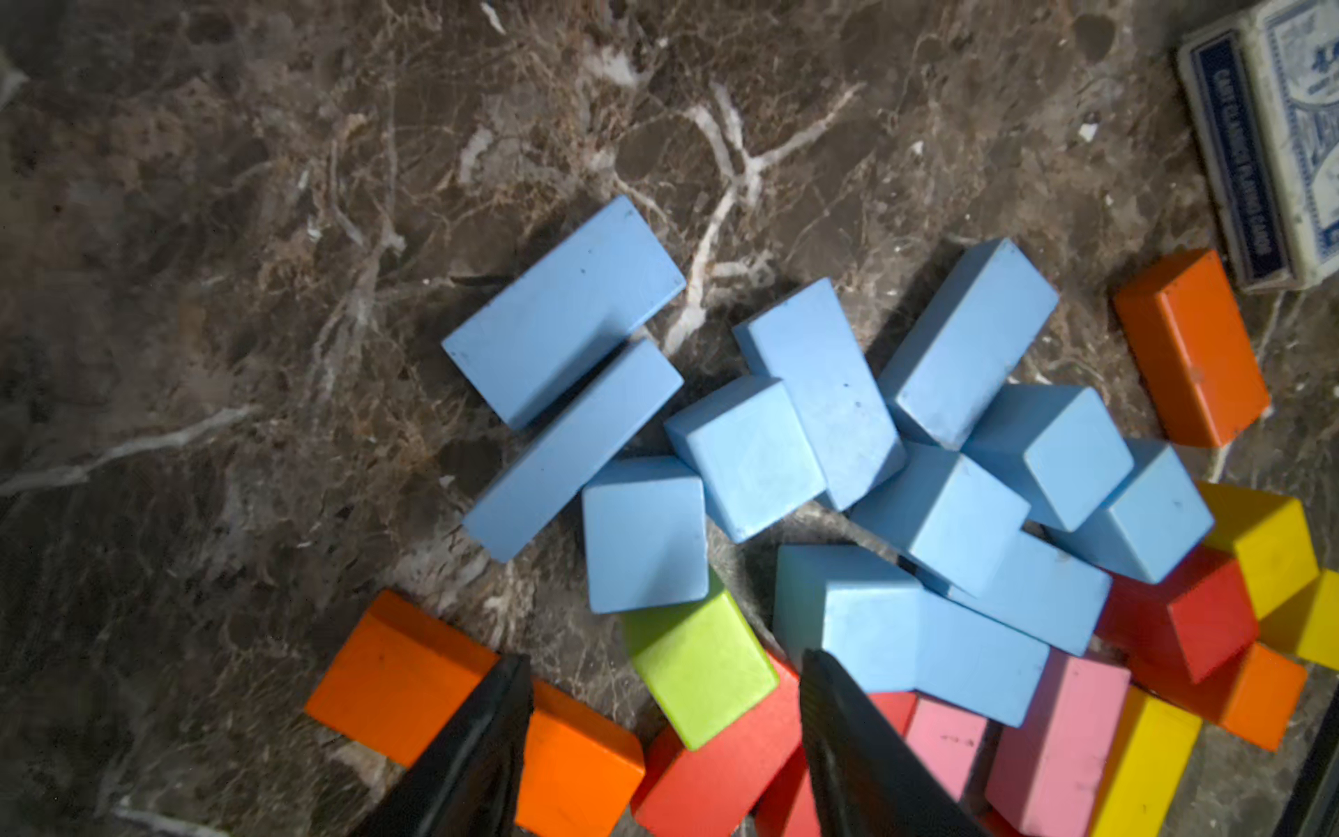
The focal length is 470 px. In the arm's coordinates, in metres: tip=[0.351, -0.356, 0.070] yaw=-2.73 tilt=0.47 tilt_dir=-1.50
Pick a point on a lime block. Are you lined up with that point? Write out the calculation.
Lime block: pixel (699, 667)
Going straight down, the gripper lands at: (643, 619)
Offset right in the image ≈ 0.015 m
Offset up in the image ≈ -0.013 m
Image right, in the arm's axes = (cos(yaw), sin(yaw)) = (cos(-2.73), sin(-2.73)) = (-0.916, -0.400)
Image up, in the arm's axes = (-sin(yaw), cos(yaw)) = (0.400, -0.916)
Move = offset right × image right + offset up × image up = 0.015 × (-0.916, -0.400) + (-0.013) × (0.400, -0.916) = (-0.019, 0.006) m
Target = tip + move = (0.351, -0.356) + (-0.019, 0.006) = (0.332, -0.350) m
Distance to move = √((-0.019)² + 0.006²) = 0.01992 m
Lined up (within 0.02 m)? 0.01992 < 0.02, so yes
